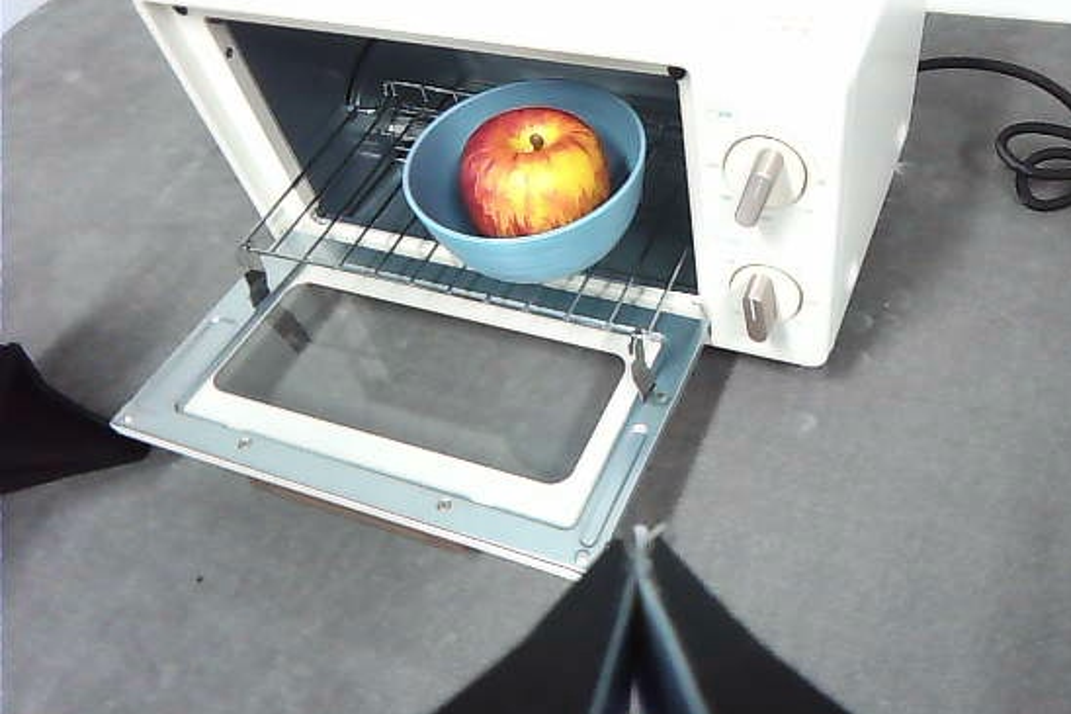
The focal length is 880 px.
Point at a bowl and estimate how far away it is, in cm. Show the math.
Location: (550, 255)
Edges: (403, 181), (642, 181)
Size in pixels = 642 - 403 = 239 px
Physical size ≈ 11.6 cm
Distance = focal length × physical size / size in pixels = 880 × 11.6 / 239 = 42.7 cm
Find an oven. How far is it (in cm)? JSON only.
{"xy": [380, 380], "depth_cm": 54.2}
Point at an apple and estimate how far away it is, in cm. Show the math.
Location: (532, 165)
Edges: (461, 187), (602, 152)
Size in pixels = √((602 - 461)² + (187 - 152)²) = 145 px
Physical size ≈ 7.2 cm
Distance = focal length × physical size / size in pixels = 880 × 7.2 / 145 = 43.7 cm
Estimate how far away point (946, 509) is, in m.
0.444
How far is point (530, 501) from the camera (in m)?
0.421
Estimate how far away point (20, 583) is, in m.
0.478
